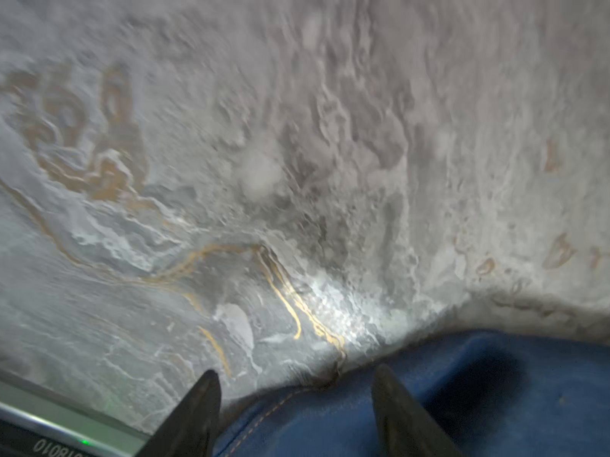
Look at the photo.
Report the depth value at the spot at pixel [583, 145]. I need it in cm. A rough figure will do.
11
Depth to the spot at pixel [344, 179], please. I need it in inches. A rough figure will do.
4
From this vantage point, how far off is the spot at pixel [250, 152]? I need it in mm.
99
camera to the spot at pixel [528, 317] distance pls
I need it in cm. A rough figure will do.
13
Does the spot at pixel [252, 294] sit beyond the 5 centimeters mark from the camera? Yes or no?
yes
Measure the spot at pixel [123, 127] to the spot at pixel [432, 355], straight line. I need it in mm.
165
